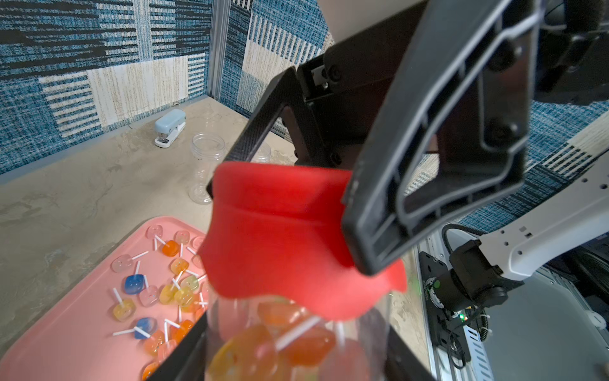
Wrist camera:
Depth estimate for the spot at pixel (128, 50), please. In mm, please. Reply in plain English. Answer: It's about 432 millimetres away.
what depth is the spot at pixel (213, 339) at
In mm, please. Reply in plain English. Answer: Roughly 65 millimetres.
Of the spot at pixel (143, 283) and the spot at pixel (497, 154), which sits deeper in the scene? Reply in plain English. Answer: The spot at pixel (143, 283) is farther.
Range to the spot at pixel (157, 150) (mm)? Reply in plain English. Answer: Its depth is about 455 millimetres.
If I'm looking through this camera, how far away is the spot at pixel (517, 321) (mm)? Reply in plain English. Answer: The camera is 467 millimetres from the spot at pixel (517, 321).
